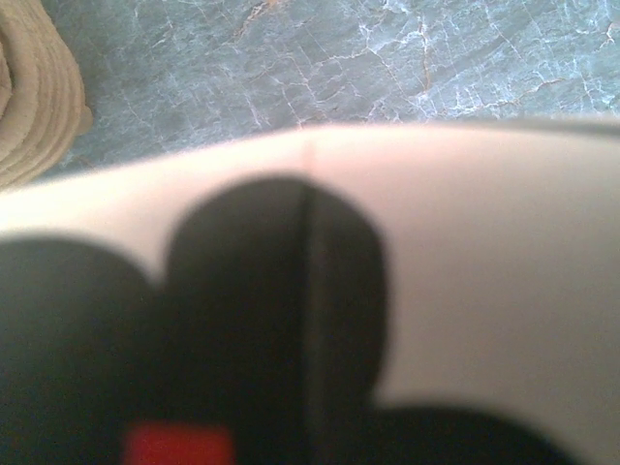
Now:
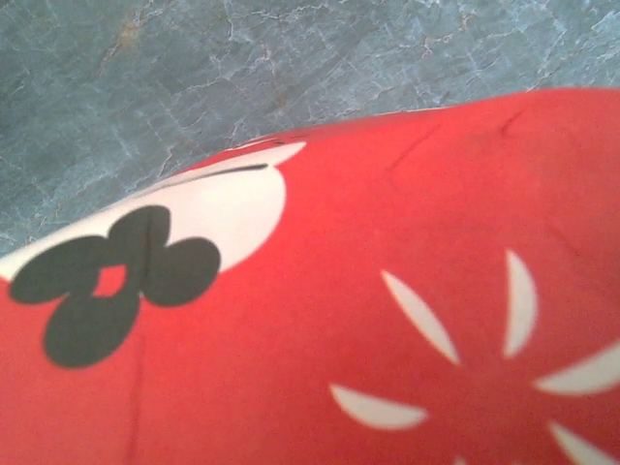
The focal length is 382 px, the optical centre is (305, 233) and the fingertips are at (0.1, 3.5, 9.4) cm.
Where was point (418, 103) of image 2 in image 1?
[584, 101]
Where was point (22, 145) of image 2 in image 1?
[154, 102]
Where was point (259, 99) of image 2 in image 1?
[404, 78]
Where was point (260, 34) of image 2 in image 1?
[418, 4]
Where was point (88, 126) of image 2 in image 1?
[222, 88]
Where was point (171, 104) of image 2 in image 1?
[310, 73]
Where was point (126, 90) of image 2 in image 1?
[266, 54]
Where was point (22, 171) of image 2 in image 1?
[151, 129]
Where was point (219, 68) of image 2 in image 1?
[367, 39]
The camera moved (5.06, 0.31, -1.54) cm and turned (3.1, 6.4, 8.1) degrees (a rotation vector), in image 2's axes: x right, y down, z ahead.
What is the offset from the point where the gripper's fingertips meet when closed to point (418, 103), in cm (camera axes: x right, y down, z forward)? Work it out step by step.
Match in image 1: (584, 101)
Lens distortion: small
Without the rotation = (584, 101) rotated by (-3.1, -6.4, -8.1) degrees = (501, 100)
Disparity in x = 501 − 418 = 83 px
Pixels from centre = 501 − 305 = 196 px
Depth = (focal length × move right − pixels from centre × move ahead) / disparity = (382 × 5.06 − 196 × (-1.54)) / 83 = (1932.92 − (-301.84)) / 83 = 2234.76 / 83 = 26.9 cm
Right of the camera = (x − centre x) × depth / focal length = (418 − 305) × 26.9 / 382 = 8.0 cm
Down from the camera = (y − centre y) × depth / focal length = (103 − 233) × 26.9 / 382 = -9.2 cm
From the fingertips = (right, down, depth) − fingertips = (8.0, -9.2, 26.9) − (0.1, 3.5, 9.4) = (7.9, -12.7, 17.5) cm
Between the fingers? no
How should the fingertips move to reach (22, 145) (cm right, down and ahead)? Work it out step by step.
Match in image 1: (154, 102)
Lens distortion: small
Without the rotation = (154, 102) rotated by (-3.1, -6.4, -8.1) degrees = (89, 145)
Disparity in x = 89 − 22 = 67 px
Pixels from centre = 89 − 305 = -216 px
Depth = (focal length × move right − pixels from centre × move ahead) / disparity = (382 × 5.06 − (-216) × (-1.54)) / 67 = (1932.92 − 332.64) / 67 = 1600.28 / 67 = 23.9 cm
Right of the camera ≈ -17.9 cm
Down from the camera ≈ -5.5 cm
From the fingertips = (right, down, depth) − fingertips = (-17.9, -5.5, 23.9) − (0.1, 3.5, 9.4) = (-18.0, -9.0, 14.5) cm
Between the fingers? no
